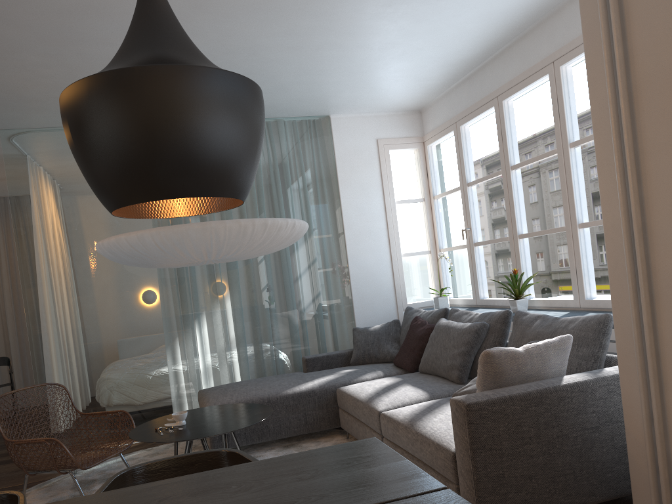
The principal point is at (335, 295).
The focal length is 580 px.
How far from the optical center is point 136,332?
5.10 metres

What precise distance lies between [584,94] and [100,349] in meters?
25.6

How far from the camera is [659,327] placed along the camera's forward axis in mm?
2089

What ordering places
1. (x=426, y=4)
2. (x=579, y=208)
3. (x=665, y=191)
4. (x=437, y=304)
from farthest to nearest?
(x=579, y=208) > (x=437, y=304) > (x=426, y=4) > (x=665, y=191)

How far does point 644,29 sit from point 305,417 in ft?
10.6

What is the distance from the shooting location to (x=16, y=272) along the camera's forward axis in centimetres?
754

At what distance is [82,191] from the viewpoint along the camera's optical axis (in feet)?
16.4

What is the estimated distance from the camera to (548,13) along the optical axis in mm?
3823

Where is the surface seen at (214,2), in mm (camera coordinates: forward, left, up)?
(3154, 662, 1591)

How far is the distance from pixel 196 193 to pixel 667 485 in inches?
78.3

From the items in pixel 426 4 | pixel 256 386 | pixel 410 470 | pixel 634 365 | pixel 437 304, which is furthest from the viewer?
pixel 437 304

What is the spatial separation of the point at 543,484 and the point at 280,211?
144 inches

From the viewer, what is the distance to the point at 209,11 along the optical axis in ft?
10.6

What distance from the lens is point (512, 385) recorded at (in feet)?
8.59

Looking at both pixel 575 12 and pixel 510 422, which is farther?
pixel 575 12

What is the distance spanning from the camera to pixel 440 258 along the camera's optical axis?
5.83m

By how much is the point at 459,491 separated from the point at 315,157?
3.78 metres

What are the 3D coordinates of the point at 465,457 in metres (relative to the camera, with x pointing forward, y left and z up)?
(2.43, -0.54, -0.68)

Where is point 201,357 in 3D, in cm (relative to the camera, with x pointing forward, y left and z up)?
(525, 122, -56)

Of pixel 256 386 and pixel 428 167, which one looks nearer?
pixel 256 386

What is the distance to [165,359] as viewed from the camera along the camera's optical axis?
517 centimetres

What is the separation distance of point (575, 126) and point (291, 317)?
32.2 metres

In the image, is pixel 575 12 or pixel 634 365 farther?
pixel 575 12
